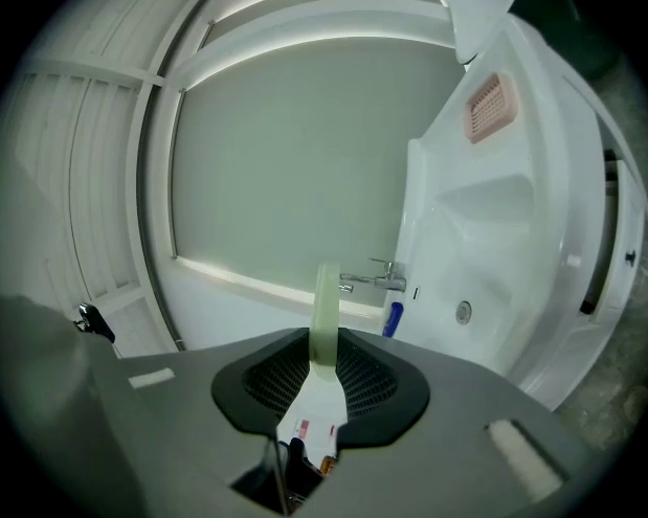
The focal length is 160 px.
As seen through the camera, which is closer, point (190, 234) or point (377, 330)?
point (377, 330)

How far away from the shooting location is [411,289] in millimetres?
467

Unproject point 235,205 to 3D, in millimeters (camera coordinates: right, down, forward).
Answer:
(-539, -320, 855)

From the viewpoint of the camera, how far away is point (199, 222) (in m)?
0.98

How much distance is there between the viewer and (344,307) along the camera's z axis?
2.662 ft

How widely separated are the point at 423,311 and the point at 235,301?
2.990 feet

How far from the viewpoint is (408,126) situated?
52.1 cm

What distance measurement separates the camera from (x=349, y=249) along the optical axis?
29.56 inches

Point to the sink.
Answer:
(512, 232)

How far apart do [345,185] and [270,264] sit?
23.36 inches

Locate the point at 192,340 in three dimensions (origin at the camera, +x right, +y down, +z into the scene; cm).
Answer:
(-134.5, 84.0, 124.4)

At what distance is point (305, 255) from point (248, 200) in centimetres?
45.9

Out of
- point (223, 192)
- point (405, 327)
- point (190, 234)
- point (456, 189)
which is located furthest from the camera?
point (190, 234)

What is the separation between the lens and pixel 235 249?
945mm

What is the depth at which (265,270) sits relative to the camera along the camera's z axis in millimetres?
922

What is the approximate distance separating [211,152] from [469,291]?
145.3 centimetres

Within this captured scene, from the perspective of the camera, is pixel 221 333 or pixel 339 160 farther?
pixel 221 333

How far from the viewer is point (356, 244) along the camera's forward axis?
734 millimetres

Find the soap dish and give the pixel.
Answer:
[327, 313]
